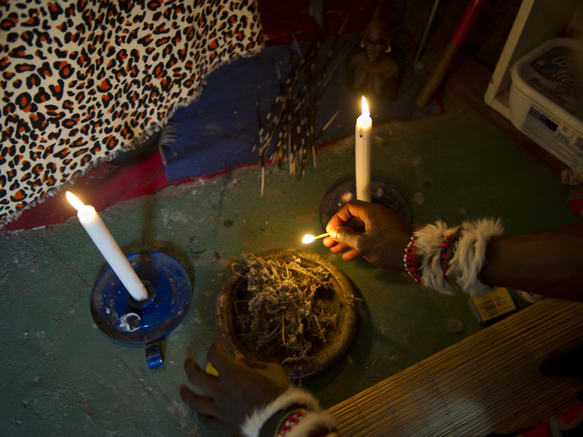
Q: Let me know the depth of the metal bowl of dried herbs.
Options: 71.9 cm | 34.1 cm
A: 71.9 cm
Q: Tell me the distance between the camera and the white candle at (109, 247).
Options: 65.1 cm | 260.5 cm | 130.2 cm
A: 65.1 cm
Q: How far does the white fur bracelet at (456, 255) lie from the point of view of this shot?
Options: 60.1 cm | 107.3 cm
A: 60.1 cm
Q: I want to know how far the blue plastic candle holder at (146, 311) is from the metal bowl of dried herbs at (286, 310).
Options: 21.3 cm | 14.6 cm
A: 21.3 cm
